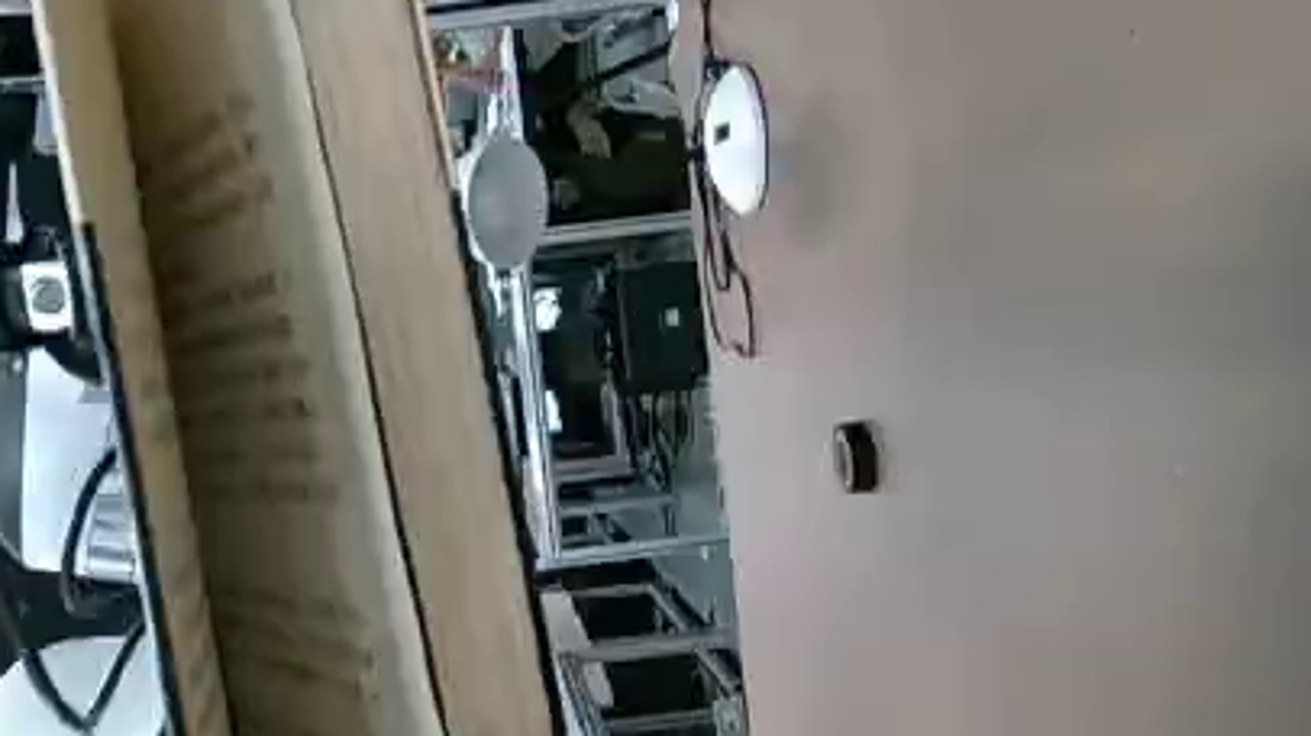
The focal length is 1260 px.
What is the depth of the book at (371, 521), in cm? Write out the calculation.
Real size ≈ 5.3 cm
Endpoints: (147, 565), (512, 494)
Apparent size = √((512 - 147)² + (565 - 494)²) = 372 px
Distance = focal length × real size / apparent size = 1260 × 5.3 / 372 = 18.0 cm
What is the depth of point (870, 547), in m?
1.00
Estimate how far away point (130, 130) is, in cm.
20.2
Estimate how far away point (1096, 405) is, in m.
0.62
